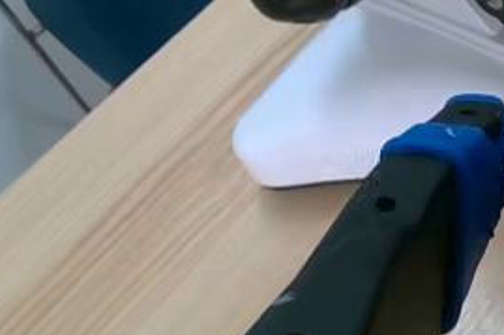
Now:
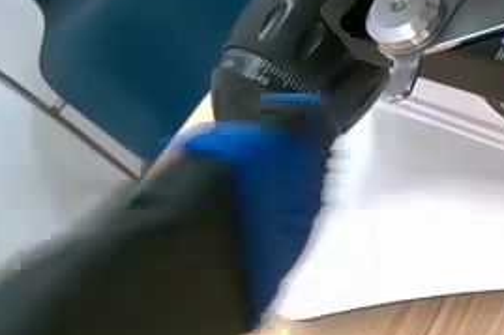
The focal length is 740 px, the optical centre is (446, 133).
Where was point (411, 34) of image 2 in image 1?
out of view
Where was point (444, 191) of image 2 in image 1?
[422, 78]
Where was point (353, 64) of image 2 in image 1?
out of view
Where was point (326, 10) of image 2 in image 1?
out of view
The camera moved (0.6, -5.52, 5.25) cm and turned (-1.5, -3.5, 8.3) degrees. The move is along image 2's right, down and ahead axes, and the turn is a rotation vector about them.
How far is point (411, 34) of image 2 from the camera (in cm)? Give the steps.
In image 1: out of view, so can't triangulate
Estimated depth: about 15.7 cm
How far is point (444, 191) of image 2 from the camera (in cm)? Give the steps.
In image 1: (422, 78)
Lens distortion: small
Without the rotation = (422, 78) rotated by (1.5, 3.5, -8.3) degrees = (458, 59)
Shift in y = 59 - 191 = -132 px
Pixels from centre = 59 - 133 = -74 px
Depth = (focal length * move down - pixels from centre * move ahead) / shift = (740 * (-5.52) - (-74) * 5.25) / (-132) = (-4084.8 - (-388.5)) / (-132) = -3696.3 / (-132) = 28.0 cm
